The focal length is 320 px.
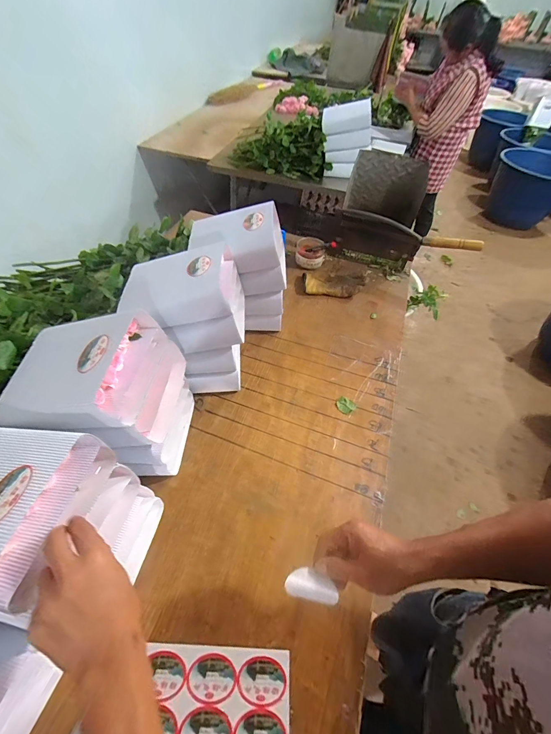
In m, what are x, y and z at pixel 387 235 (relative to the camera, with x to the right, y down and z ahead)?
(0.371, -0.437, 1.046)

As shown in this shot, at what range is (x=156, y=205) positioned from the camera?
5.938 ft

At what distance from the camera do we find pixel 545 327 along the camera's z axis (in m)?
1.588

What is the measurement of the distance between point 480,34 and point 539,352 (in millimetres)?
1460

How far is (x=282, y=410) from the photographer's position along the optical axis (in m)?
0.776

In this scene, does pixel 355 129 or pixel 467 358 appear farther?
pixel 467 358

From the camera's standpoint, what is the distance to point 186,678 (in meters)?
0.490

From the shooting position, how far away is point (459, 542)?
399 mm

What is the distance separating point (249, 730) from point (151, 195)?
205.9cm

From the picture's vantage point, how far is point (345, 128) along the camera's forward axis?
4.448ft

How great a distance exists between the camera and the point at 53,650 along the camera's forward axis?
284mm

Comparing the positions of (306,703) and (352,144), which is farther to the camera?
(352,144)

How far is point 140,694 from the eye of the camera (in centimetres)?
28.1

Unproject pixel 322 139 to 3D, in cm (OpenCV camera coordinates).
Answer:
(21.0, -101.2, 137.8)

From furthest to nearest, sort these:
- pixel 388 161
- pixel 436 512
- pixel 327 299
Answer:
1. pixel 436 512
2. pixel 388 161
3. pixel 327 299

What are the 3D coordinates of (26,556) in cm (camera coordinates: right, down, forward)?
(-26.5, 20.1, 34.7)

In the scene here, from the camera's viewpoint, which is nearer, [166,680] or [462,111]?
[166,680]

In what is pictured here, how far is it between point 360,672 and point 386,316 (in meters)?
0.798

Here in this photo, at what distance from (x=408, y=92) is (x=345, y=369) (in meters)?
1.625

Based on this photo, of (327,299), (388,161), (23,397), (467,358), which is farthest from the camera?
(467,358)

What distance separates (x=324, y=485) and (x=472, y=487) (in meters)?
1.016

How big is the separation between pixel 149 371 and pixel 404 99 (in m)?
1.983

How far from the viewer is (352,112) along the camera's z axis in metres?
1.304
